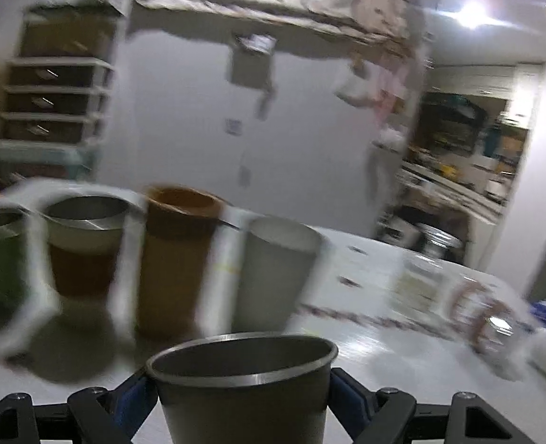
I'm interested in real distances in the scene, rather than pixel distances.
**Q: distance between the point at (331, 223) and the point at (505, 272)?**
Somewhere around 1.254 m.

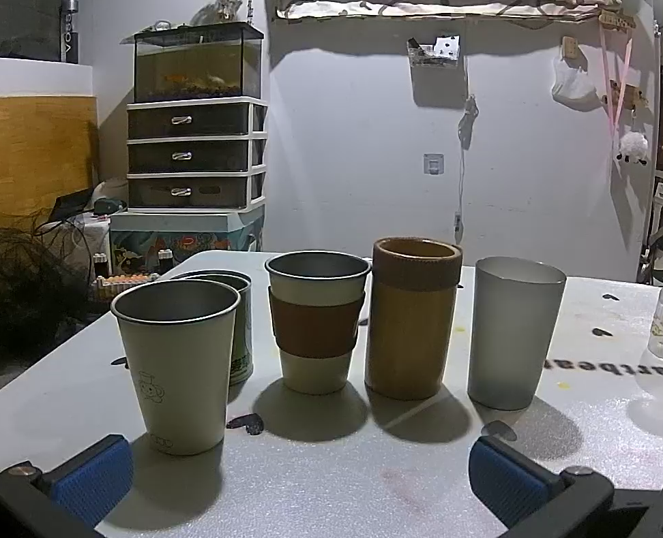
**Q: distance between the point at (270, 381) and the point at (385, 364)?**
Somewhere around 0.101 m.

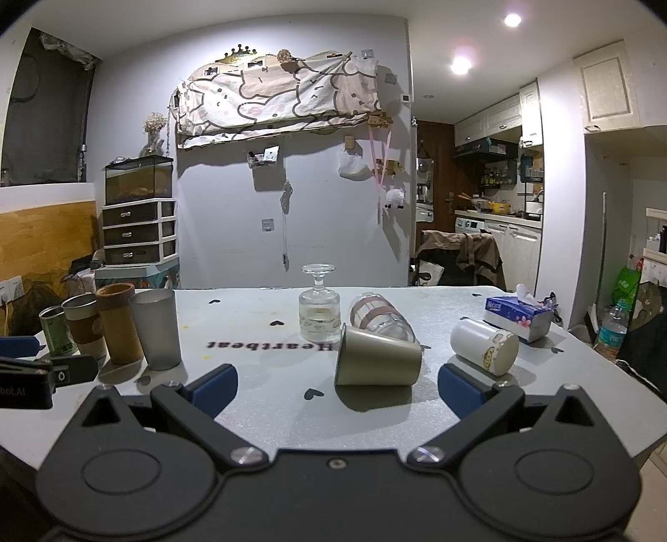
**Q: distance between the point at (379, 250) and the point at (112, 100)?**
Somewhere around 1.698 m.

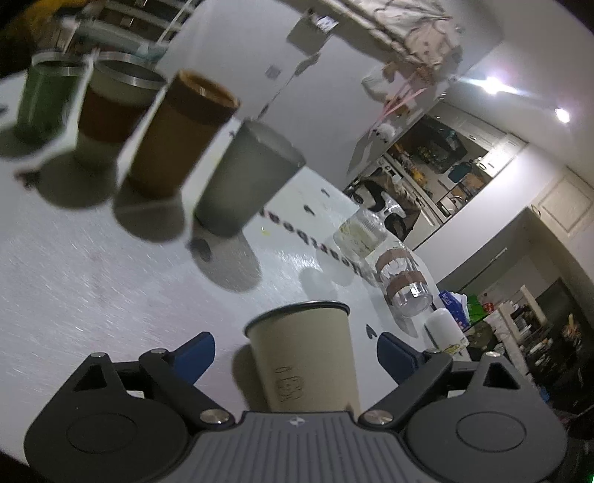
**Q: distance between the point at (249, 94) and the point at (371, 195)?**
Somewhere around 0.797 m.

